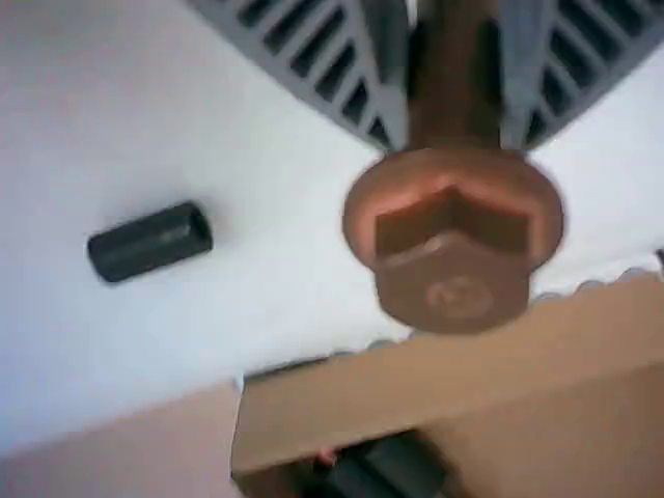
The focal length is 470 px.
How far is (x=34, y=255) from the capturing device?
0.284 metres

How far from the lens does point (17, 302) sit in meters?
0.280

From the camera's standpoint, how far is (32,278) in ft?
0.929

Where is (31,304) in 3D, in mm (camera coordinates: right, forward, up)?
(-171, 280, -36)

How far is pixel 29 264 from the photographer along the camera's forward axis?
28.4 cm

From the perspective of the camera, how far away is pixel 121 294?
0.289m

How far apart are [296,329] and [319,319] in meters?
0.015

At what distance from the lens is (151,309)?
0.285 m

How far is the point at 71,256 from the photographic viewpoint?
11.26 inches

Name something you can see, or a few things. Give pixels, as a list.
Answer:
- black socket (150, 240)
- cardboard box (414, 398)
- copper bolt (453, 238)

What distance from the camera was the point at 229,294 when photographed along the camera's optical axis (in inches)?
11.25

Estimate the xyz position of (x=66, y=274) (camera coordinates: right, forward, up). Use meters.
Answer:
(-0.153, 0.286, -0.019)
